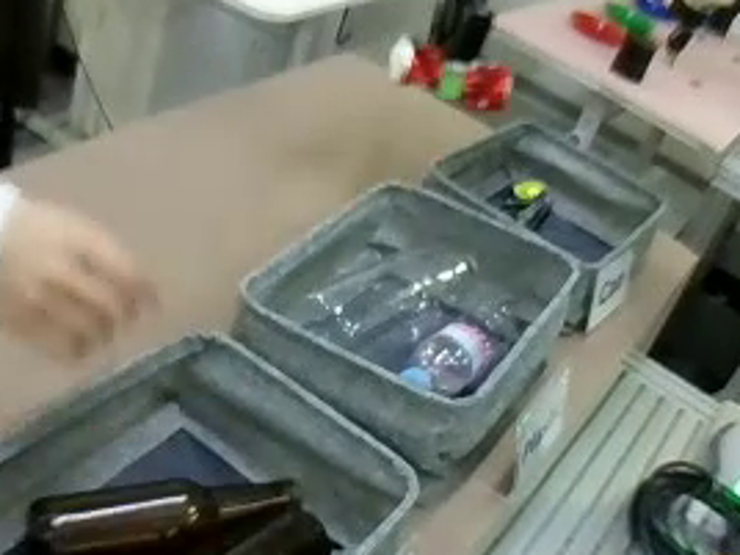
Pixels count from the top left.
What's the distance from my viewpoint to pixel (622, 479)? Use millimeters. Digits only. 1096
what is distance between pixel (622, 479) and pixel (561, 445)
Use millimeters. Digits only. 150
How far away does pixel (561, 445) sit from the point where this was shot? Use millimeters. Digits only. 992
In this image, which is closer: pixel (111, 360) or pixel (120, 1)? pixel (111, 360)
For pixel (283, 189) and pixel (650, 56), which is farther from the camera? pixel (650, 56)
